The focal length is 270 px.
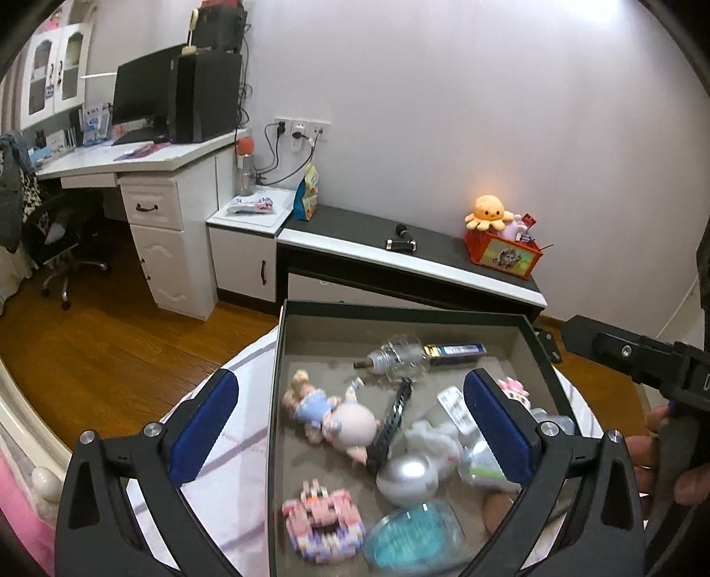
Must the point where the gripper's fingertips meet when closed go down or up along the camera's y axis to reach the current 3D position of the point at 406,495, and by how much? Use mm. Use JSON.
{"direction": "down", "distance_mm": 105}

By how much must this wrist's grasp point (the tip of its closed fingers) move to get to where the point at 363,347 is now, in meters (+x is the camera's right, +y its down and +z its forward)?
(0.016, 0.022, 0.144)

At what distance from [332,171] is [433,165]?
0.45 metres

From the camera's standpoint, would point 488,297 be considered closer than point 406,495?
No

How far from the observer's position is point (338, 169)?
1.13 m

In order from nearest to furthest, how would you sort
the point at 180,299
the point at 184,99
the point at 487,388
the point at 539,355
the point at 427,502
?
the point at 487,388, the point at 427,502, the point at 539,355, the point at 184,99, the point at 180,299

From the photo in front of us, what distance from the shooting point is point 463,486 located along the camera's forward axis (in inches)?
7.06

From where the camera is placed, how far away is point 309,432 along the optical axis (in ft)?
0.64

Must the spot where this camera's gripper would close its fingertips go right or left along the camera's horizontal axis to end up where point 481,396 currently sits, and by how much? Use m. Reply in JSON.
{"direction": "right", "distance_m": 0.051}

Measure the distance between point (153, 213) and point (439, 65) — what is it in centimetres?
122.2

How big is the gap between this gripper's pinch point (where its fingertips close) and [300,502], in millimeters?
116

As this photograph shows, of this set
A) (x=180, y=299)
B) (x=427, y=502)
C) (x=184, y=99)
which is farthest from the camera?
(x=180, y=299)

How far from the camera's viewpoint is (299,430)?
0.671 feet

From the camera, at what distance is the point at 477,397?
0.09 metres

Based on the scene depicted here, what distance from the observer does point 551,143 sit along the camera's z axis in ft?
2.80

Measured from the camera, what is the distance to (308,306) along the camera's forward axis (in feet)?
0.80

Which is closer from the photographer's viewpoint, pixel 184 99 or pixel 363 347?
pixel 363 347

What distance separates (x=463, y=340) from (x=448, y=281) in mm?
731

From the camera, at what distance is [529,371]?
0.26 m

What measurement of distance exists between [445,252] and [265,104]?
1.03 meters

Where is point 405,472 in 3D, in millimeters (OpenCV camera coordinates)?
(39, 123, 153)

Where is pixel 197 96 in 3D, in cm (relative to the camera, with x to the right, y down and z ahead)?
(-53.1, -68.8, 66.7)

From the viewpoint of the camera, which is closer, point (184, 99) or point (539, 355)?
point (539, 355)

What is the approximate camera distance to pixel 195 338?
1041 mm

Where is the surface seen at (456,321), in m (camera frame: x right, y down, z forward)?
(0.116, 0.031, 0.275)

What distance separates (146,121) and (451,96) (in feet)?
4.80

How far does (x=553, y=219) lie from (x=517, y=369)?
1.26 meters
